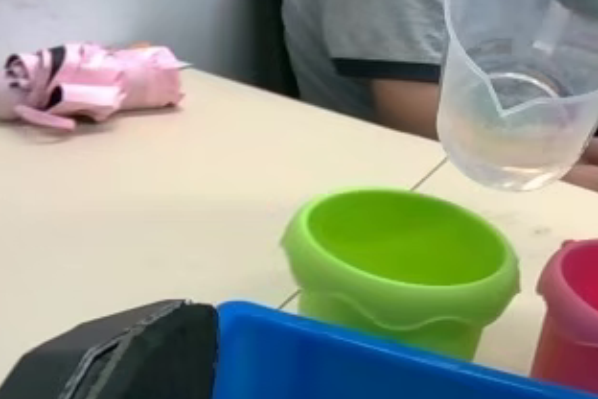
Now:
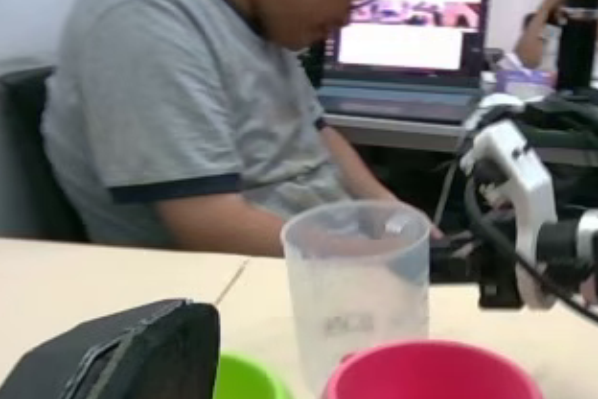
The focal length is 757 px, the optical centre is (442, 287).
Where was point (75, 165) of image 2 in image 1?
[303, 31]
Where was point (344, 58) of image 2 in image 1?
out of view
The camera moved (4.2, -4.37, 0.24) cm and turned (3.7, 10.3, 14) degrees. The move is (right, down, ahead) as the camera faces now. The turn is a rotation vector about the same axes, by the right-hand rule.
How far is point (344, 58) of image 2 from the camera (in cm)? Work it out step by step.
In image 1: out of view, so can't triangulate
Depth by eye ≈ 143.1 cm
